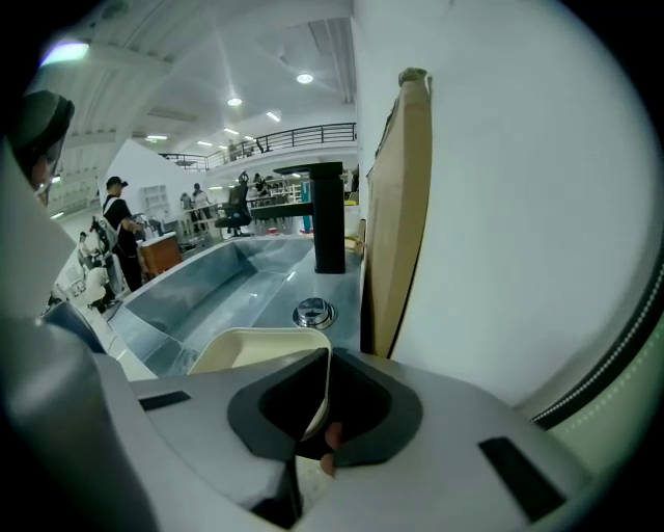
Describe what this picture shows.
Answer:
A gripper holds a cream-coloured dish at the edge of a metal sink with a black faucet, while people stand and work in a large white hall behind it.
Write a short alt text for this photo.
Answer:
Wrist-camera view of a gripper holding a pale dish by a metal sink in a bright, busy hall.
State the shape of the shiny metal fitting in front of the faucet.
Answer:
It is round.
For this image, is the round metal knob seen at (312, 311) less than 34cm away from the camera?
Answer:
yes
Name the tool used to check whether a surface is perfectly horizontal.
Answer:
A spirit level
Can you tell how much farther the camera is from pixel (248, 324) than from the dish seen at (259, 349)? In cm, please. Answer in a sentence.
Answer:
The gap is 17.4cm.
